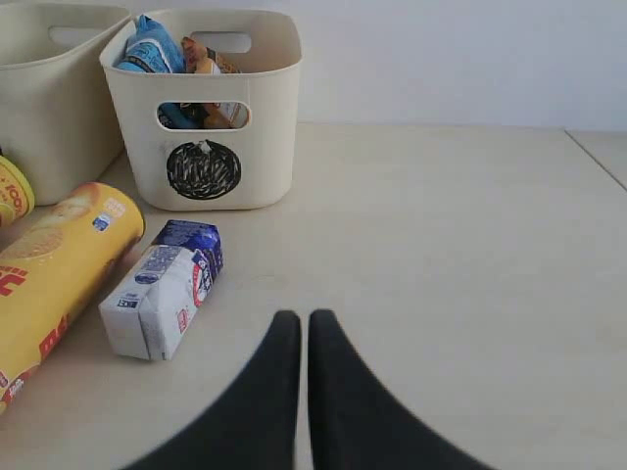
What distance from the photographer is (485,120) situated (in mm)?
673

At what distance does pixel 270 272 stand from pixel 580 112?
0.509 m

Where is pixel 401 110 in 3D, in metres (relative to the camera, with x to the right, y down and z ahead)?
(0.122, -0.143, 0.664)

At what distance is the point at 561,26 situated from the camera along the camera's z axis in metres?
0.597

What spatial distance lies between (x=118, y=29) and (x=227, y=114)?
150mm

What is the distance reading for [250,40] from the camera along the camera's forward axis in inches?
23.96

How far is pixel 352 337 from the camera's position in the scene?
1.162 feet

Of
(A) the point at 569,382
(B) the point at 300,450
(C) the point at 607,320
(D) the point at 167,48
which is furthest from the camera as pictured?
(D) the point at 167,48

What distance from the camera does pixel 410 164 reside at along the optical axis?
58.3cm

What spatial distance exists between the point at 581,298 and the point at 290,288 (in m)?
0.237

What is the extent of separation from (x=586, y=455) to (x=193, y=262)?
0.277 meters

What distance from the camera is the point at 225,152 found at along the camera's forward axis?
440mm

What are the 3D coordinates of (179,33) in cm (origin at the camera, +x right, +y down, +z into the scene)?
(-15.9, -21.8, 58.6)

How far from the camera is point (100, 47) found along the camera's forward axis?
1.555ft

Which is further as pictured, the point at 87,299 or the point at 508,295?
the point at 508,295

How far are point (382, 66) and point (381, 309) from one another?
368 mm

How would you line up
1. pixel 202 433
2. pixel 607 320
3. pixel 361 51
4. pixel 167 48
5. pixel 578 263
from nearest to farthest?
pixel 202 433 → pixel 607 320 → pixel 578 263 → pixel 167 48 → pixel 361 51

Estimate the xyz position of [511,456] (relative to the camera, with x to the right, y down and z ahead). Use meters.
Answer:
(0.116, 0.141, 0.283)

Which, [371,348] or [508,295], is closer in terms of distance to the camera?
[371,348]

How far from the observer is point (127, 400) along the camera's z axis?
1.005 feet

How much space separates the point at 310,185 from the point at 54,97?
0.844 feet

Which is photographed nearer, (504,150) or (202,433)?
(202,433)

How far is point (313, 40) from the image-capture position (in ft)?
2.003
